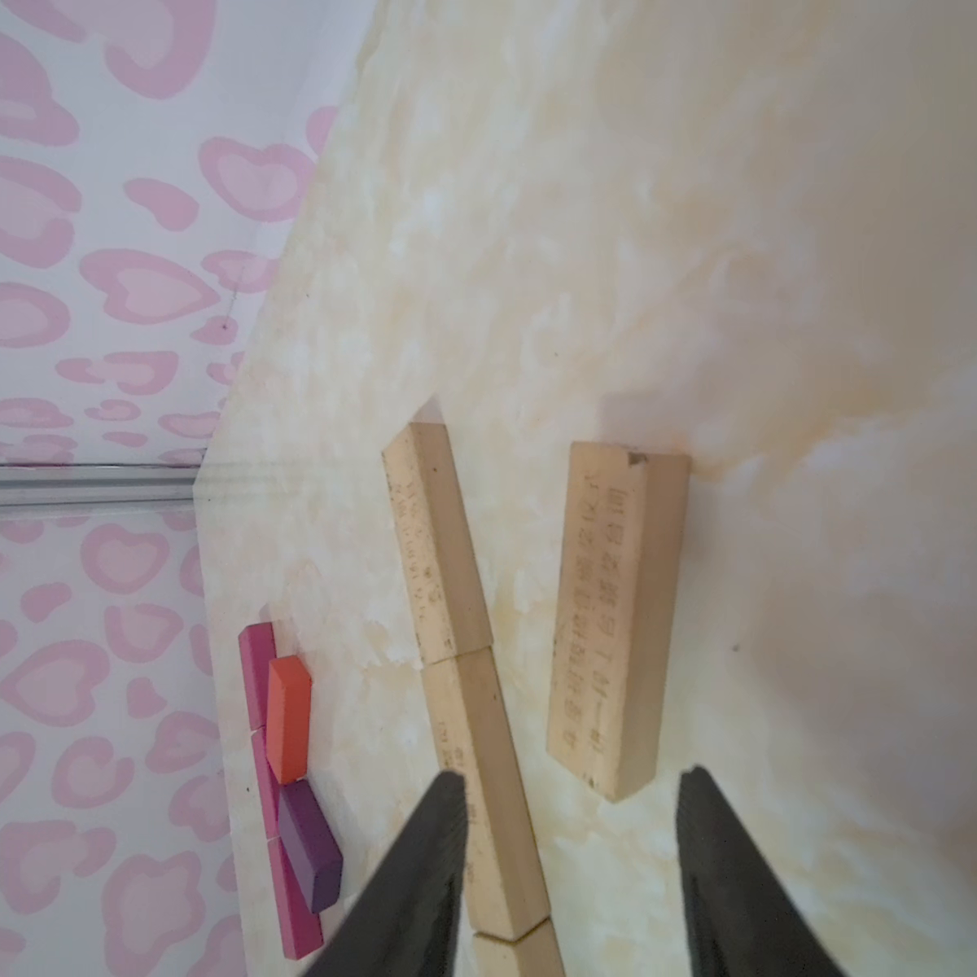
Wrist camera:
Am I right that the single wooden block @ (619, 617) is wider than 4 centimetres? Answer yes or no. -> no
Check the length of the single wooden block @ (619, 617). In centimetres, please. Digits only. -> 7.5
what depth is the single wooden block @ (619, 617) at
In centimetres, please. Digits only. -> 12.1
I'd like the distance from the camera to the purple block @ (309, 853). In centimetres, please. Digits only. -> 28.5
